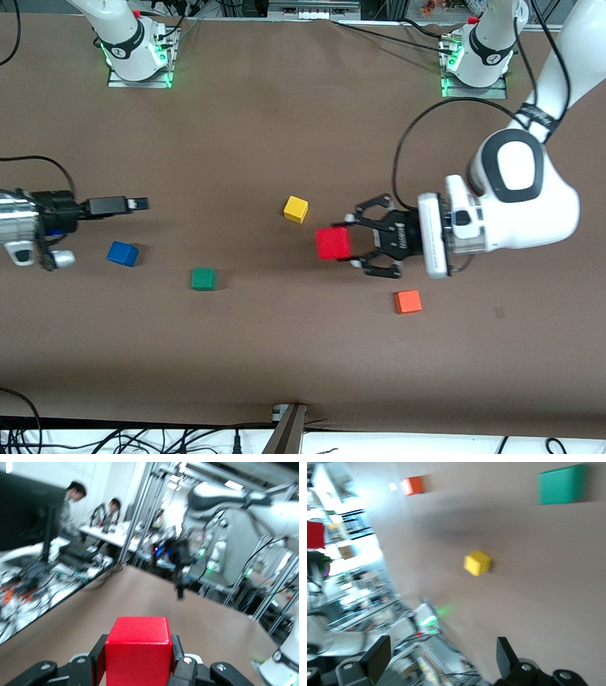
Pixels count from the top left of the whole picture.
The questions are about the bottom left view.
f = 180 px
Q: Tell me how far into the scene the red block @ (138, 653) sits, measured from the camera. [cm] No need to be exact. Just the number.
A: 13
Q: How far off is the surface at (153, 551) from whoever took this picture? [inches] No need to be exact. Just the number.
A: 26
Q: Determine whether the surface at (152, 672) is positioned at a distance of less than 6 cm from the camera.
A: no
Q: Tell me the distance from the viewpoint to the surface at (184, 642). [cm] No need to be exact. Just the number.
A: 82
